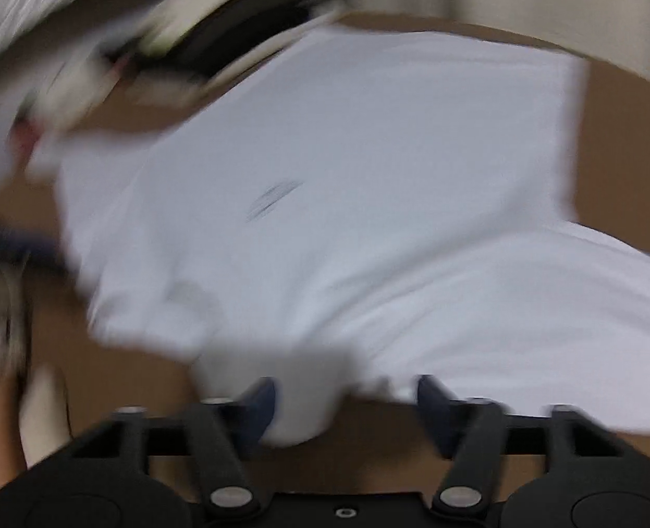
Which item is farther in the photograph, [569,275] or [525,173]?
[525,173]

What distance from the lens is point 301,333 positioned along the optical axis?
0.241 meters

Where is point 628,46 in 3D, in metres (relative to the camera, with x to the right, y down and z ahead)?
(0.607, -0.477, 0.534)

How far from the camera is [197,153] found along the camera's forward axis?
43.0 centimetres

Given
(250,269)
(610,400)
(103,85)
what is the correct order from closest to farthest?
(610,400) < (250,269) < (103,85)

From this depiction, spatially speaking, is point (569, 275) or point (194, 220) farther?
point (194, 220)

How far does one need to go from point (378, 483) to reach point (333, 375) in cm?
6.8

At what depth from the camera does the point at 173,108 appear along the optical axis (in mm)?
564

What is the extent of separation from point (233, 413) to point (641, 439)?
0.207 m

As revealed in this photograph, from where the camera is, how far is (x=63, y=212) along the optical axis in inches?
17.30

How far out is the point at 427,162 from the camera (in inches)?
12.91

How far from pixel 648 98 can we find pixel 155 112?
739 mm

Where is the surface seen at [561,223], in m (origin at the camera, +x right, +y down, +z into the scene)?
(0.174, -0.034, 0.254)

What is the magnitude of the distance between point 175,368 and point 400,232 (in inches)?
7.26

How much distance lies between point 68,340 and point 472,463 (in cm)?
35.1

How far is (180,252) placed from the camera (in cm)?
32.0

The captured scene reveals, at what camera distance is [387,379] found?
0.209 metres

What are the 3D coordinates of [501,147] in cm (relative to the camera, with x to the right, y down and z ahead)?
(15.9, -11.1, 32.6)

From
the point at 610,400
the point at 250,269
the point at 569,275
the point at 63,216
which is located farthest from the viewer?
the point at 63,216

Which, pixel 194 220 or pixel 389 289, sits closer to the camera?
pixel 389 289

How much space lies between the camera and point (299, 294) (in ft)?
0.853

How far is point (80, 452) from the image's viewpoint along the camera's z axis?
0.224ft

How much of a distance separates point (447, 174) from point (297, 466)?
24.9 centimetres
